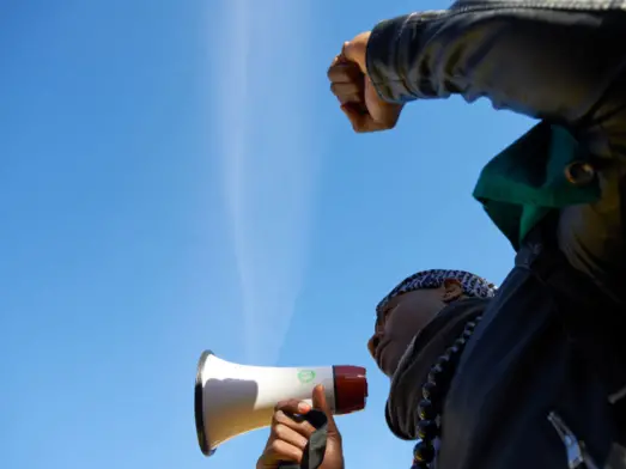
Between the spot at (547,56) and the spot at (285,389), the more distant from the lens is the spot at (285,389).
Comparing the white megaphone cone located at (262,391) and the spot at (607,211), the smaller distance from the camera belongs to the spot at (607,211).
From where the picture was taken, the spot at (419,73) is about 107 cm away.
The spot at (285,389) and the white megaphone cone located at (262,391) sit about 4 cm from each other.
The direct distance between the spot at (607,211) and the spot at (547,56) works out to 17 cm.
